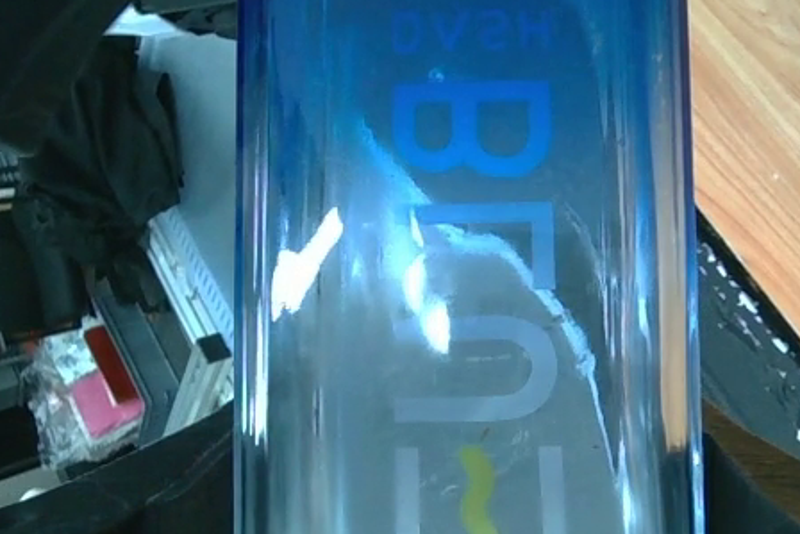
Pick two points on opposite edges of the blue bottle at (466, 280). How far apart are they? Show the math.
Physical size ~ 5.4 cm
Edge pixels: (240, 280), (693, 280)
Size in the image = 693 - 240 = 453 px
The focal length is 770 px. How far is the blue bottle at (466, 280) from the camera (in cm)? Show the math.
Distance = focal length * physical size / size in the image = 770 * 5.4 / 453 = 9.2 cm
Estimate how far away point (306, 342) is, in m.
0.089
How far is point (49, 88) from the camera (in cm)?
18.2
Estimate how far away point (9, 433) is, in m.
3.933
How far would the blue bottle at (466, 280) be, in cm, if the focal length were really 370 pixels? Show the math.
Distance = focal length * physical size / size in the image = 370 * 5.4 / 453 = 4.4 cm
